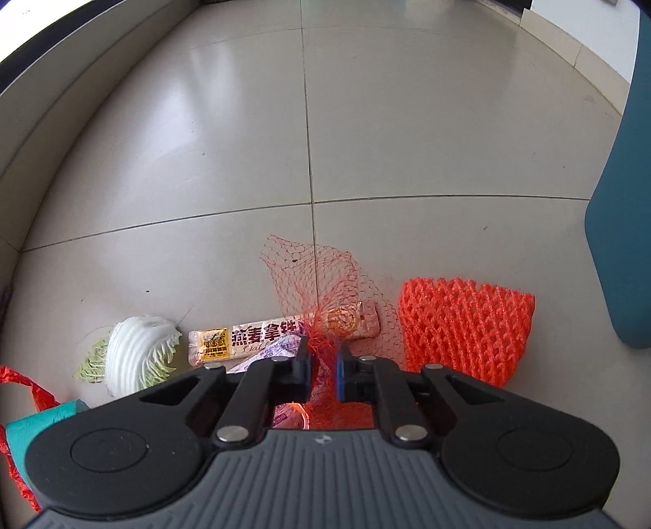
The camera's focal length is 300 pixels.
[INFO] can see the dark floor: No.
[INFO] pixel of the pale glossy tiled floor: (366, 142)
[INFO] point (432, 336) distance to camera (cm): 18.5
